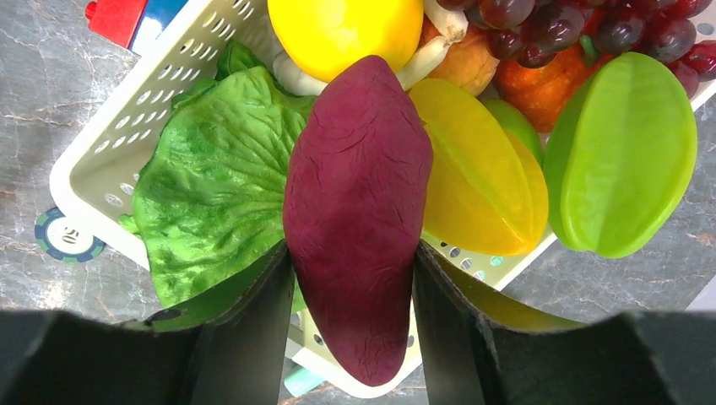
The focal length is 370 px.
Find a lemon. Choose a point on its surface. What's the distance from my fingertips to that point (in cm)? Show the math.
Where the fingertips would meet: at (352, 244), depth ~ 15.0 cm
Lemon: at (332, 31), depth ~ 14.0 cm
Forward = object depth - fingertip depth = 14.0 - 15.0 = -1.0 cm
Right of the fingertips ~ -0.8 cm
Down from the fingertips ~ -8.3 cm
Distance = sqrt(forward**2 + right**2 + down**2) = sqrt((-1.0)**2 + (-0.8)**2 + (-8.3)**2) = 8.4 cm
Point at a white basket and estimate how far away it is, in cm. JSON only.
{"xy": [93, 176], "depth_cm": 16.6}
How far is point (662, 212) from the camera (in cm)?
15.5
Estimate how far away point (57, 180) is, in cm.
15.0
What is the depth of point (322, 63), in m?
0.149
